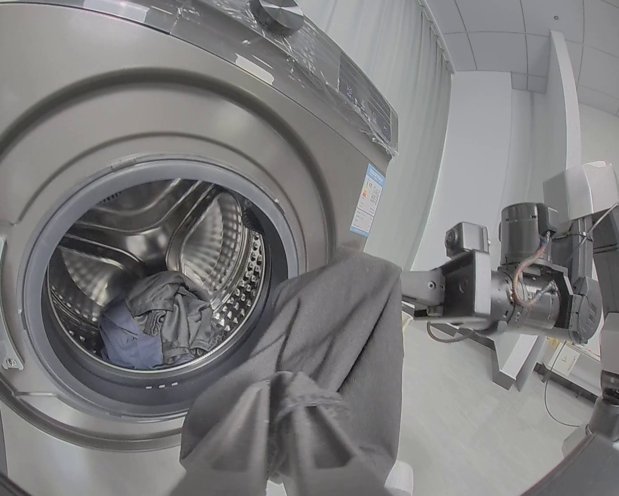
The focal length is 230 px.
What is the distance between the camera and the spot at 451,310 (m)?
0.166 meters.
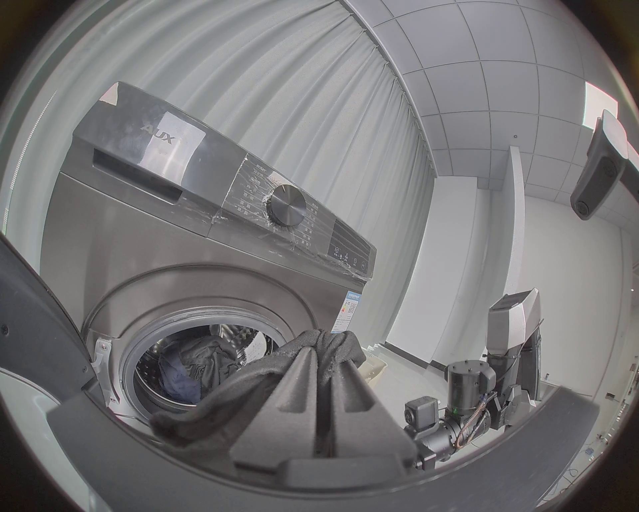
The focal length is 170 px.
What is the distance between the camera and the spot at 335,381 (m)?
0.067 meters.
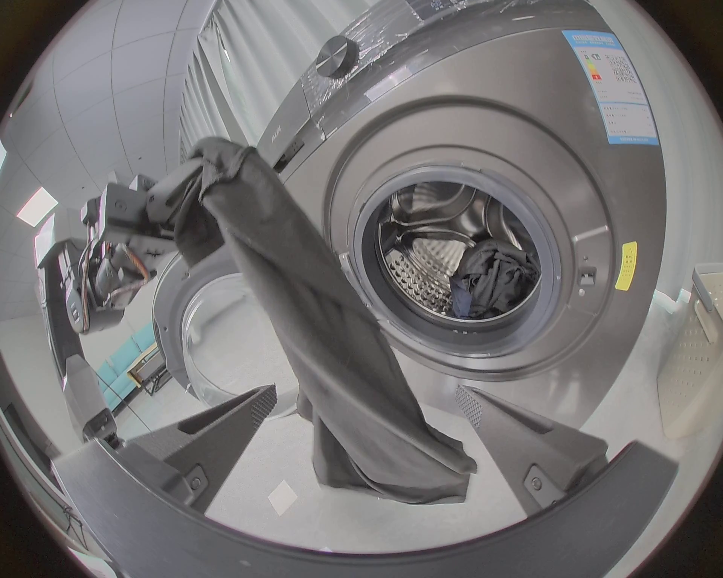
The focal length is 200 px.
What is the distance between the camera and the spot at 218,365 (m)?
0.340 meters.
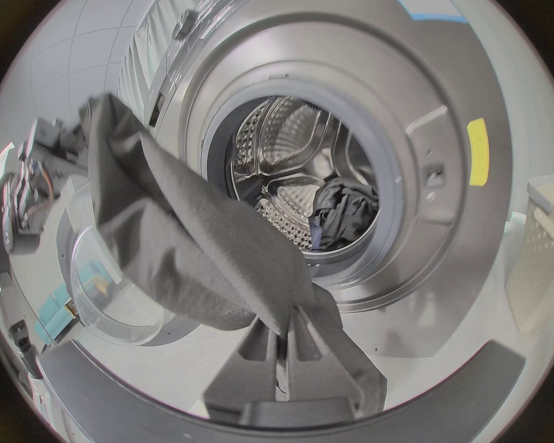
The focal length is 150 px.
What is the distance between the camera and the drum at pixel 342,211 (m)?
0.313 meters.
